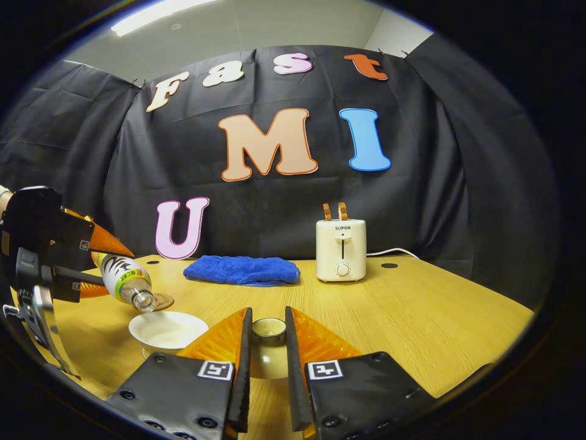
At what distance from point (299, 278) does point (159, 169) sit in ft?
2.996

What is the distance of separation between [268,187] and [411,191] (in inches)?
22.48

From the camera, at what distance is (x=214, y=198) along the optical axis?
801 mm

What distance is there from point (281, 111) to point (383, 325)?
0.893 m

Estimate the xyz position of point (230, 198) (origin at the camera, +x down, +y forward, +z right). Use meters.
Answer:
(-0.102, 0.794, -0.262)

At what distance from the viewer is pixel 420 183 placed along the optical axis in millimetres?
641

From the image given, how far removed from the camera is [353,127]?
27.18 inches

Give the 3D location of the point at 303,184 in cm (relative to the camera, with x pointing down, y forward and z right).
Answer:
(-15.4, 75.1, 4.1)

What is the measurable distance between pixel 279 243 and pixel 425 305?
61.7 cm

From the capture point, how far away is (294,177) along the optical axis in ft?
2.475

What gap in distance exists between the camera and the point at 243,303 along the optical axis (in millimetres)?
364

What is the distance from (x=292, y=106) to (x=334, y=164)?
35.8 cm

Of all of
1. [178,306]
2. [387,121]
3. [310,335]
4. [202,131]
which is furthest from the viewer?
[202,131]

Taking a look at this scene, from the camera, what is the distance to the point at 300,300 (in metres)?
0.381

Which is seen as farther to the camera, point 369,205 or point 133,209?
point 133,209

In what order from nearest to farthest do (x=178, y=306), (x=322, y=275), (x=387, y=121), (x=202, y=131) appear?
(x=178, y=306) → (x=322, y=275) → (x=387, y=121) → (x=202, y=131)

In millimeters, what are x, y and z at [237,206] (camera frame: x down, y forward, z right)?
(-66, 793, -229)

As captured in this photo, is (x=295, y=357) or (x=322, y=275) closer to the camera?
(x=295, y=357)

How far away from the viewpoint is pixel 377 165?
0.681 meters

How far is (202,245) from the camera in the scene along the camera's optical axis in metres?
0.827

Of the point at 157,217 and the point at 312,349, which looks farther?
the point at 157,217

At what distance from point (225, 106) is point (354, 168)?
2.236 ft

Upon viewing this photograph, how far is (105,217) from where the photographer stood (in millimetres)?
764
